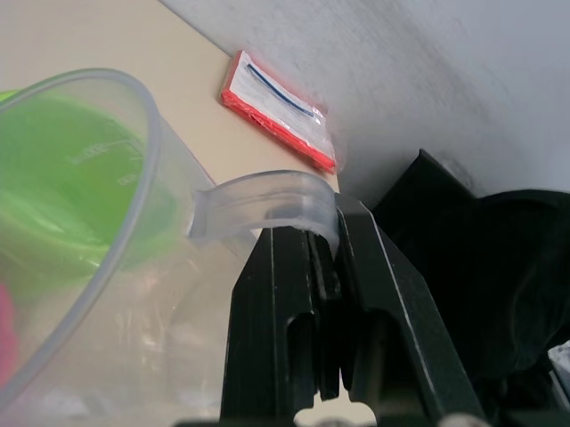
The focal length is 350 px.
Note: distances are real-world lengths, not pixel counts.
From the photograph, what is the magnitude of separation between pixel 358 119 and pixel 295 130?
218mm

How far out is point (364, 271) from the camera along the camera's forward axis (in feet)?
0.203

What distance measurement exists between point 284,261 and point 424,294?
1.01 inches

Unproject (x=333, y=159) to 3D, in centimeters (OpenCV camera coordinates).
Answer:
(8.7, -9.0, 61.6)

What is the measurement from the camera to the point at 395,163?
0.820m

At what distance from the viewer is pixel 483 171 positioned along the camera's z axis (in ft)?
2.767

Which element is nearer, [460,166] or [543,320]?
[543,320]

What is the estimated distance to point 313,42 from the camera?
625 mm

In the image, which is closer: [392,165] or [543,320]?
[543,320]

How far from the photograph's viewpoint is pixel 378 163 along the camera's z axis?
817 mm

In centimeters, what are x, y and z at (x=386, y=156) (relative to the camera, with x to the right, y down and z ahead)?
(23.5, -12.6, 80.5)

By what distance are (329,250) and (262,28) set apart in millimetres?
629

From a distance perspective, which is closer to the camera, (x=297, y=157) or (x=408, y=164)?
(x=297, y=157)

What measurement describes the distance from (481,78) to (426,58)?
131mm

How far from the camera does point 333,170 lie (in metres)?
0.622

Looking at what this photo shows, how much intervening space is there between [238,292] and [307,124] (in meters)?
0.602

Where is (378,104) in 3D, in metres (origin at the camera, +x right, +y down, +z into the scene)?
(0.193, -0.219, 0.716)

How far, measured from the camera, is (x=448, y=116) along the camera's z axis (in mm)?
744

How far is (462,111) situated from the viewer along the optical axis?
29.04 inches

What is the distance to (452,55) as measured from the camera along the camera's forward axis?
0.655 m

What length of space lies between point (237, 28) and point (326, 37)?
159 millimetres
